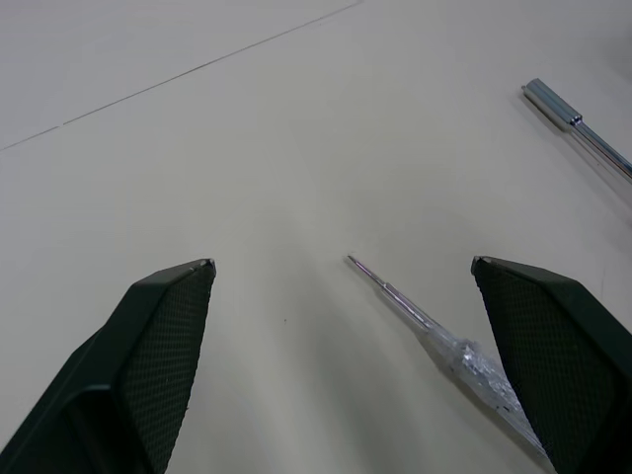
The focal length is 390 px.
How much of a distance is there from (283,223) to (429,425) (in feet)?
0.347

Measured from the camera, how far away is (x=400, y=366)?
0.150 m

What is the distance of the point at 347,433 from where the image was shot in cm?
14.2

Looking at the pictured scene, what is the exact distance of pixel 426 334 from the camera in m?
0.155

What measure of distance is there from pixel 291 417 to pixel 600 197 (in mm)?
166

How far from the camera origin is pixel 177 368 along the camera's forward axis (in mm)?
76

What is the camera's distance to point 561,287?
7.2 cm

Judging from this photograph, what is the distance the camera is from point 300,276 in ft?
0.573

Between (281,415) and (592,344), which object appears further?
(281,415)

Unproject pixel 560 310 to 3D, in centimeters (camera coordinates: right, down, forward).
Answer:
(4.3, 1.3, 6.7)

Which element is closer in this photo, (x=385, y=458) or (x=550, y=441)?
(x=550, y=441)

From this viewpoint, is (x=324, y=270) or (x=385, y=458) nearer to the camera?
(x=385, y=458)

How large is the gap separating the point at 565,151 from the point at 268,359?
17.2 centimetres

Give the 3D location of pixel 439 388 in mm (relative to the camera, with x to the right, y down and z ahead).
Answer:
(47, 56, 145)

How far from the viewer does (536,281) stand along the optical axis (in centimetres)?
7.5

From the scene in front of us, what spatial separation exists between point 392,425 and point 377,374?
0.72 inches

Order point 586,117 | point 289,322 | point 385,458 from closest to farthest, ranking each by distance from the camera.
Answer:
point 385,458, point 289,322, point 586,117

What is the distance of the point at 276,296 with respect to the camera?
0.562ft

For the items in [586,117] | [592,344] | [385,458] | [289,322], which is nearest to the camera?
[592,344]

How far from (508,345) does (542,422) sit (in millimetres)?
17

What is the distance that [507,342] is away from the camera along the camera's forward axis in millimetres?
86

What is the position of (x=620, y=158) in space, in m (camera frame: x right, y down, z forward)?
(0.145, -0.038, 0.182)

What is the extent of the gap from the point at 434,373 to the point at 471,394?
0.048ft
